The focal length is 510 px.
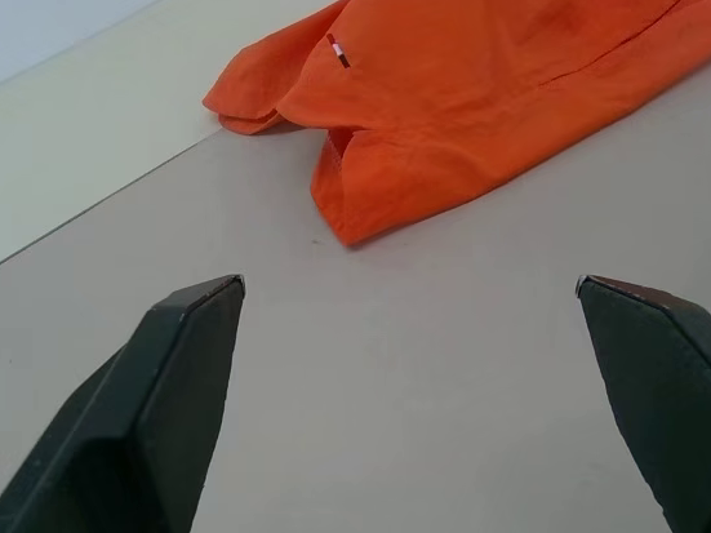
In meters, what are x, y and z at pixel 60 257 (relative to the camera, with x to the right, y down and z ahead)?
(-0.188, -0.006, 0.323)

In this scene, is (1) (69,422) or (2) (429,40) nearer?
(1) (69,422)

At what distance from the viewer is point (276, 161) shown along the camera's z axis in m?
0.338

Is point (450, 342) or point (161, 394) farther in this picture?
point (450, 342)

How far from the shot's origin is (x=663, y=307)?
0.076m

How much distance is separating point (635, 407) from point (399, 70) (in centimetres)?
26.2

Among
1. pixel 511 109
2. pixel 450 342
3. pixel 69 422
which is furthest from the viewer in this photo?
pixel 511 109

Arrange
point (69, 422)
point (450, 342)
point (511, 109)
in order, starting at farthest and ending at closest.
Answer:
point (511, 109) → point (450, 342) → point (69, 422)

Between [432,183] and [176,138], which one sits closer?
[432,183]

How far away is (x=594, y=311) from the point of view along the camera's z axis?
96mm

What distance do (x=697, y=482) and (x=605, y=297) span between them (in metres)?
0.034

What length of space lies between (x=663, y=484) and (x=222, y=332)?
0.241ft

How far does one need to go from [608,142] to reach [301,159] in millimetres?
187

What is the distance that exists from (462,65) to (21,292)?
0.300 metres

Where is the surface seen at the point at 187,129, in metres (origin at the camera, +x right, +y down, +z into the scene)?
(-0.129, -0.105, 0.391)

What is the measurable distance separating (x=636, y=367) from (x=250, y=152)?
0.308 meters

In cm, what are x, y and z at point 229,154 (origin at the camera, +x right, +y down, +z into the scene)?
(-8.9, -7.9, 35.7)

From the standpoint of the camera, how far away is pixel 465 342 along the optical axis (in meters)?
0.219

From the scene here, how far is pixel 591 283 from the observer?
96 mm

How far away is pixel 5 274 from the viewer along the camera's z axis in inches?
12.90

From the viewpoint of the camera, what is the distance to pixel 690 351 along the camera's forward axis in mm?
69

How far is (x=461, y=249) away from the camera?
259mm

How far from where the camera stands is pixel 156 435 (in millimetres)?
63
